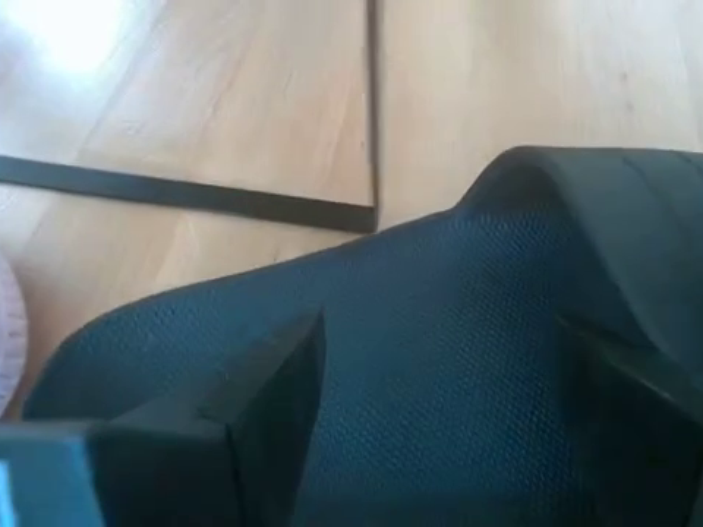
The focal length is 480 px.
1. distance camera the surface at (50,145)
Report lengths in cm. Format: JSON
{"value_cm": 19.0}
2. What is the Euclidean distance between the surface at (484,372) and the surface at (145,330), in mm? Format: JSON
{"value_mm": 83}
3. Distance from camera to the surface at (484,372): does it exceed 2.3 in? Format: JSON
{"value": true}
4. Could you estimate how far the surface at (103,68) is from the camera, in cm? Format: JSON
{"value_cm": 21.0}
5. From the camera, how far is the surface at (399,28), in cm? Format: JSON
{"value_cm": 21.6}
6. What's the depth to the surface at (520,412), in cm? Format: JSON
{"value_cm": 10.5}
